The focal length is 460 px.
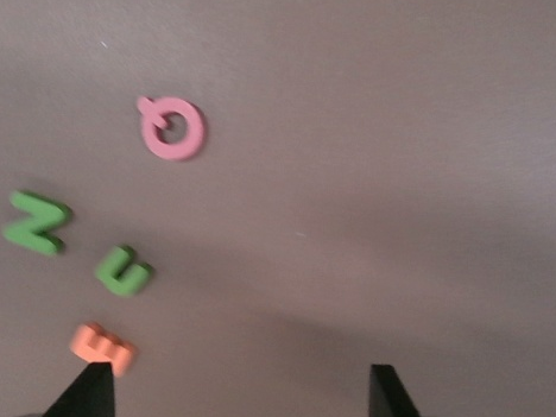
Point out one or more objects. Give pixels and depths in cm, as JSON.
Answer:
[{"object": "orange letter", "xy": [103, 346], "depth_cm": 26.7}]

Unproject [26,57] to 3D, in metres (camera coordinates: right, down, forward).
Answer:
(-0.138, -0.083, 0.250)

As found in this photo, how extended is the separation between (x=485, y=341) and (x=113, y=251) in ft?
0.71

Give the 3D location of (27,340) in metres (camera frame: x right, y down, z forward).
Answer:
(-0.154, 0.081, 0.277)

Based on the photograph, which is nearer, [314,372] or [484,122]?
[484,122]

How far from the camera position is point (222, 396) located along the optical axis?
27.4 centimetres

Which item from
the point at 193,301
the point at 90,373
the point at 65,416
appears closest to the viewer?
the point at 65,416

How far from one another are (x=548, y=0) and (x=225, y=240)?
8.05 inches

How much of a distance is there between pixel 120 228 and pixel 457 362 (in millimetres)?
207

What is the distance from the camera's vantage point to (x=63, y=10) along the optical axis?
24.5cm

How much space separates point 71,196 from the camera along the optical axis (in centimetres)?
26.1

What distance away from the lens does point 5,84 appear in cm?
25.3

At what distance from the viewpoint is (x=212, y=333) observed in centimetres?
26.8

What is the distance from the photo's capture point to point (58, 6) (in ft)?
0.80

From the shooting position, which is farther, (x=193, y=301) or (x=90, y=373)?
(x=193, y=301)

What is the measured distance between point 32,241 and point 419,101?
22.7cm

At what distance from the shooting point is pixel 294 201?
25.3cm

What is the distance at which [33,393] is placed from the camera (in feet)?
0.93
